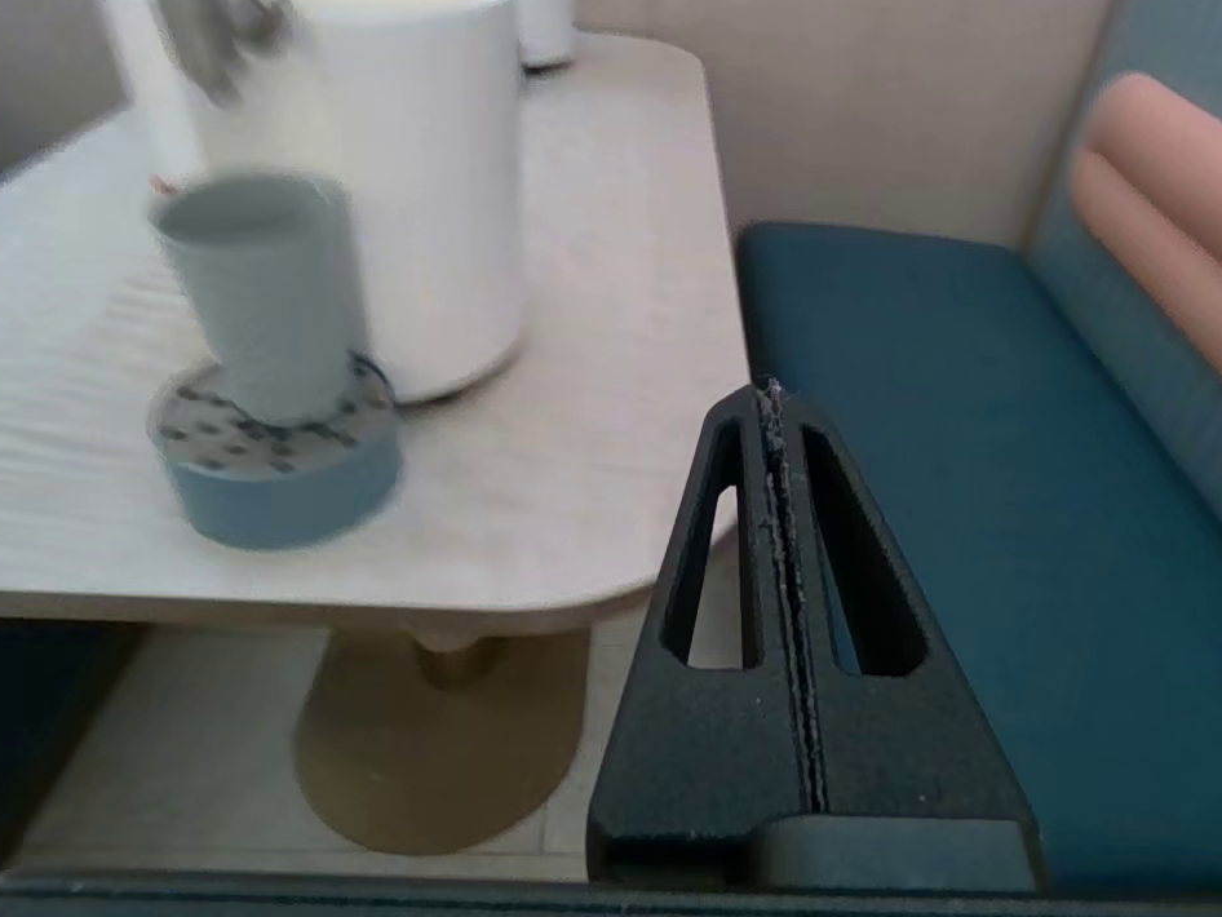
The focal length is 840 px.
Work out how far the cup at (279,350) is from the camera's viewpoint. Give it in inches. 16.2 inches, roughly.
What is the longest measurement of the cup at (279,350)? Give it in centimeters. Maybe 12.8 centimeters.
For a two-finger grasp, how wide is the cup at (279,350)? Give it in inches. About 3.1 inches, judging by the image.
